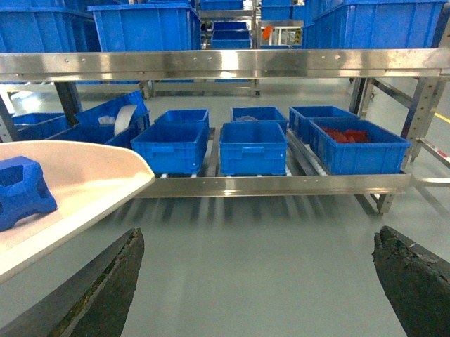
- fingertips to the tray @ (78, 184) along approach axis (cm): 17.3
- the tray @ (78, 184) lateral offset from jaws (cm): 17.1 to the left
